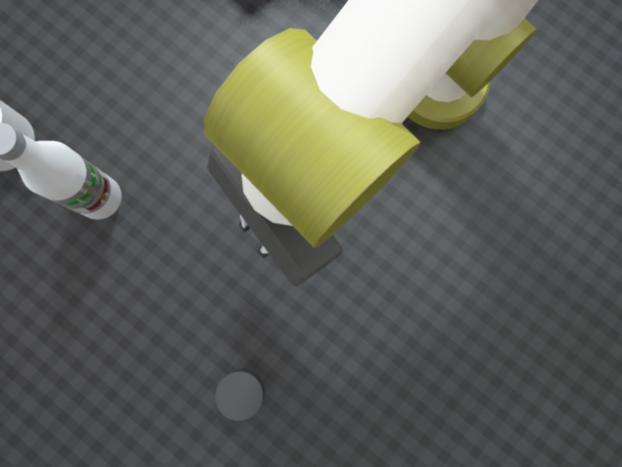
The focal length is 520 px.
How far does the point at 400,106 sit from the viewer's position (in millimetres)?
307

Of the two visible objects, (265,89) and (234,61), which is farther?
(234,61)

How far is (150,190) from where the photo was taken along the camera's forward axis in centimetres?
69.1

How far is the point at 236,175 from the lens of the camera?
1.448 ft

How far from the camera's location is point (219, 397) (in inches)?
24.43

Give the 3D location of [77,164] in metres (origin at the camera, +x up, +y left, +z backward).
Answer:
(0.074, 0.250, -0.553)

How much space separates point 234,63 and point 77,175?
282mm

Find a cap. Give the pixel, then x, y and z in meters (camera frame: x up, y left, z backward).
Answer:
(239, 395), at (-0.194, 0.086, -0.621)

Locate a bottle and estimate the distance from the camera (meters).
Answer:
[60,174], 0.533 meters

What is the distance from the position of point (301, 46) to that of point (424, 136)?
43.3 cm

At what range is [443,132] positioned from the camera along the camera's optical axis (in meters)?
0.712

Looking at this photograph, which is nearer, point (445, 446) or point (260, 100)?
point (260, 100)

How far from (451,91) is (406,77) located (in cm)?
38.7

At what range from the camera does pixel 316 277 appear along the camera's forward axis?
0.677 m

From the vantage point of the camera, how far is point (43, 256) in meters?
0.674

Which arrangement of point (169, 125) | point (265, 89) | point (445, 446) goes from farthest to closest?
point (169, 125) > point (445, 446) > point (265, 89)

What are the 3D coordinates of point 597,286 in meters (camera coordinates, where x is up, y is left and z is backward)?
(-0.069, -0.379, -0.683)

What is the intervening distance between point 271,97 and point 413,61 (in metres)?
0.082

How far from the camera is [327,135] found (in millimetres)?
293
